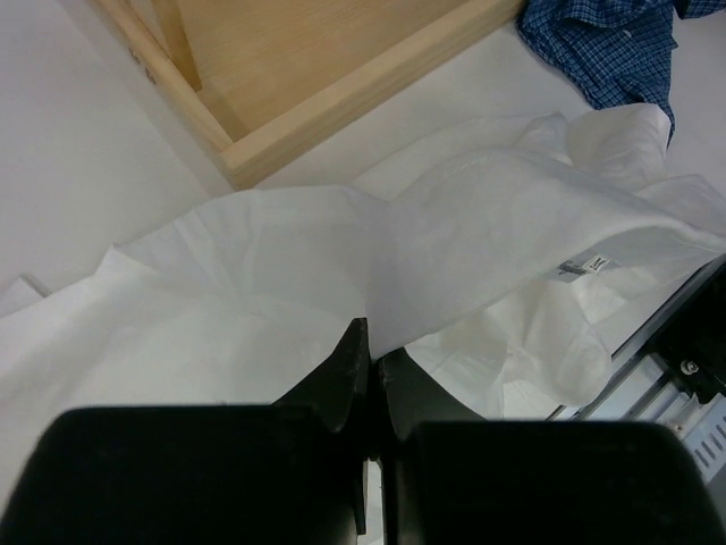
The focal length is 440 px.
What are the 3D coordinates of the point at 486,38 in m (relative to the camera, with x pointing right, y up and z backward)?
(0.116, 0.233, -0.436)

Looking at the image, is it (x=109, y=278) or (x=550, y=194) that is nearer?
(x=550, y=194)

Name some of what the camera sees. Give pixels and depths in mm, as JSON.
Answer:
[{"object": "wooden base tray", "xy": [296, 58], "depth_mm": 392}, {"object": "shirt", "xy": [488, 227], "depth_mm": 118}]

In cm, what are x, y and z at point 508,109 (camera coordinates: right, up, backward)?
(13.4, 15.7, -42.3)

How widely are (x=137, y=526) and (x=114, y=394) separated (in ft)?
1.110

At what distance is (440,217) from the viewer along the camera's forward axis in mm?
127

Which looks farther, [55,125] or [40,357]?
[55,125]

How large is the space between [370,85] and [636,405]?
1.156ft

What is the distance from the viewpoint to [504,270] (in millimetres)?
112

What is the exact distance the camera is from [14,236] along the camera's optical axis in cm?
32.6

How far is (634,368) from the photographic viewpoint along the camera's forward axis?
1.273 feet

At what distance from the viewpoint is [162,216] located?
348mm

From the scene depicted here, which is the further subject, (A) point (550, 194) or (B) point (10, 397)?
(B) point (10, 397)

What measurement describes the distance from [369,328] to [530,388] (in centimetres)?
26.7

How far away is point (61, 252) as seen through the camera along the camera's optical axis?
329mm

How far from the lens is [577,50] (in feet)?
1.449

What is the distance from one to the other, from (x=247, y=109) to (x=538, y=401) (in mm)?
340

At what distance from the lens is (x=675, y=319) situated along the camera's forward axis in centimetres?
39.4
